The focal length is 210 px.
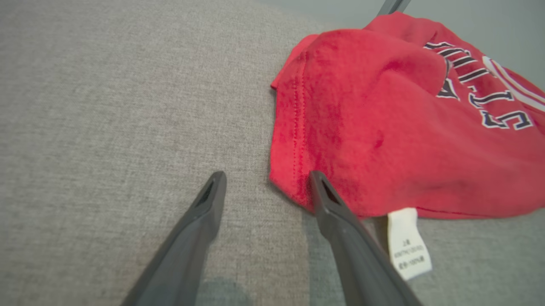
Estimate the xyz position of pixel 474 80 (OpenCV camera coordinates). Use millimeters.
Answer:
(223, -89, 219)

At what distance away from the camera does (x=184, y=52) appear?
15.1 centimetres

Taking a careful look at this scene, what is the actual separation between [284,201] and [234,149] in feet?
0.13

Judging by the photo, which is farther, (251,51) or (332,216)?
(251,51)

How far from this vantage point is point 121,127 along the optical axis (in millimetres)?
105

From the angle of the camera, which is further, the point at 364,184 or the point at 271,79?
the point at 271,79

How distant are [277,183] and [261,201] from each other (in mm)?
12

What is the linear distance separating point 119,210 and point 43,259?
2.9 cm

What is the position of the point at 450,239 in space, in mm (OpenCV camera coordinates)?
(103, 45, 116)

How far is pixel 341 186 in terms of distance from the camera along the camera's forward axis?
0.336ft

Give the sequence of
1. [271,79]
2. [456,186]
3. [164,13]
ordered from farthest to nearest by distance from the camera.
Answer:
[164,13] > [271,79] > [456,186]

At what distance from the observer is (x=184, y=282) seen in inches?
2.39

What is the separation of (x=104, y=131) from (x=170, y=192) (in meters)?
0.05

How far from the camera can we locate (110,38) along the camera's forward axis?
144mm

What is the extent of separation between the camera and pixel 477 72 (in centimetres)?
22.0

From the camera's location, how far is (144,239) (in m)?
0.08

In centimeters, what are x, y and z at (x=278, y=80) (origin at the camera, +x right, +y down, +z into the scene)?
(0.4, -5.5, 14.1)

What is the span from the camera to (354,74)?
11.6 centimetres

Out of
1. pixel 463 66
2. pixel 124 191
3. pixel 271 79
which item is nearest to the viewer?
pixel 124 191

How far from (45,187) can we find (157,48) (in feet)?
0.37

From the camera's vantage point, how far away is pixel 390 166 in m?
0.10

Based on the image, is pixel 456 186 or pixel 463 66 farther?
pixel 463 66
